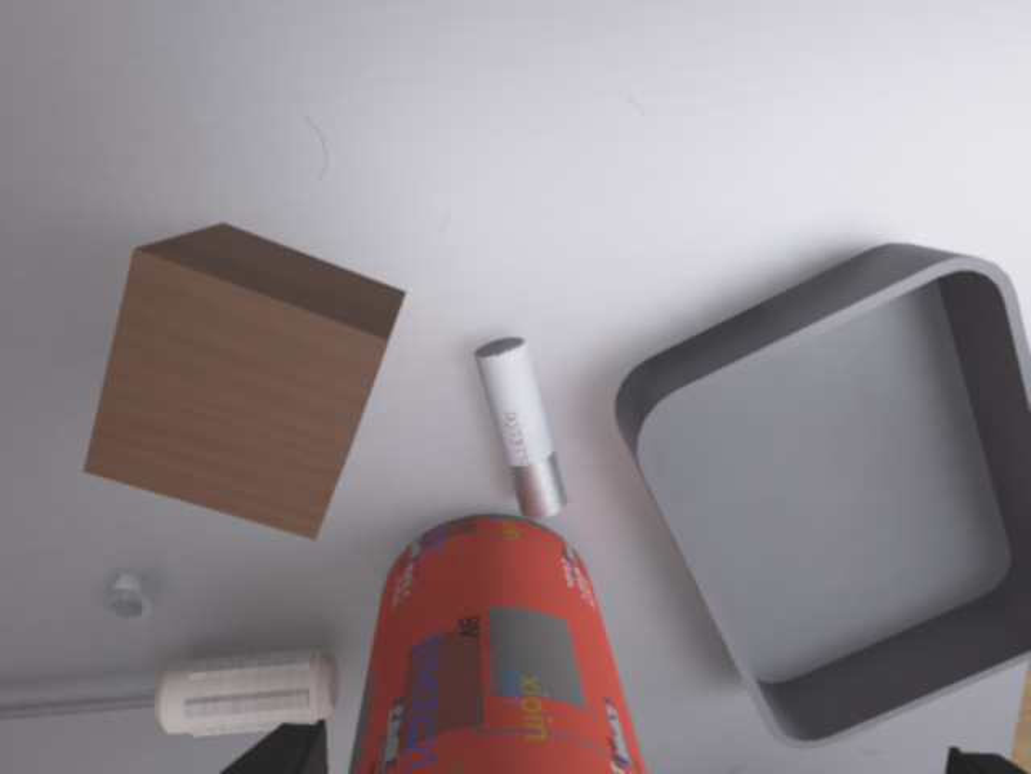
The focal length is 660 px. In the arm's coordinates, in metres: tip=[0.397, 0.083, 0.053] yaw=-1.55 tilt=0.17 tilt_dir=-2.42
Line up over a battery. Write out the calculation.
Battery: at (521, 426)
Spot straight below the gripper: (526, 379)
Error right in the image ≈ -0.001 m
Error up in the image ≈ -0.013 m
Image right, in the arm's axes = (cos(yaw), sin(yaw)) = (cos(-1.55), sin(-1.55)) = (0.021, -1.000)
Image up, in the arm's axes = (-sin(yaw), cos(yaw)) = (1.000, 0.021)
Move = error right × image right + error up × image up = -0.001 × (0.021, -1.000) + (-0.013) × (1.000, 0.021) = (-0.013, 0.001) m
New position = tip + move = (0.397, 0.083) + (-0.013, 0.001) = (0.384, 0.084) m
Length of the move = √((-0.013)² + 0.001²) = 0.013 m
Lined up before moving (within 0.02 m)? 0.013 < 0.02, so yes
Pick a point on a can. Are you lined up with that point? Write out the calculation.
Can: at (492, 660)
Spot straight below the gripper: (526, 379)
Error right in the image ≈ -0.011 m
Error up in the image ≈ -0.045 m
Image right, in the arm's axes = (cos(yaw), sin(yaw)) = (cos(-1.55), sin(-1.55)) = (0.021, -1.000)
Image up, in the arm's axes = (-sin(yaw), cos(yaw)) = (1.000, 0.021)
Move = error right × image right + error up × image up = -0.011 × (0.021, -1.000) + (-0.045) × (1.000, 0.021) = (-0.045, 0.010) m
New position = tip + move = (0.397, 0.083) + (-0.045, 0.010) = (0.352, 0.093) m
Length of the move = √((-0.045)² + 0.010²) = 0.046 m
Lined up (within 0.02 m)? 0.046 ≥ 0.02, so no
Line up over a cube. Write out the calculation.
Cube: at (240, 376)
Spot straight below the gripper: (526, 379)
Error right in the image ≈ -0.061 m
Error up in the image ≈ 0.013 m
Image right, in the arm's axes = (cos(yaw), sin(yaw)) = (cos(-1.55), sin(-1.55)) = (0.021, -1.000)
Image up, in the arm's axes = (-sin(yaw), cos(yaw)) = (1.000, 0.021)
Move = error right × image right + error up × image up = -0.061 × (0.021, -1.000) + 0.013 × (1.000, 0.021) = (0.012, 0.061) m
New position = tip + move = (0.397, 0.083) + (0.012, 0.061) = (0.409, 0.144) m
Length of the move = √(0.012² + 0.061²) = 0.062 m
Lined up before moving (within 0.02 m)? 0.062 ≥ 0.02, so no
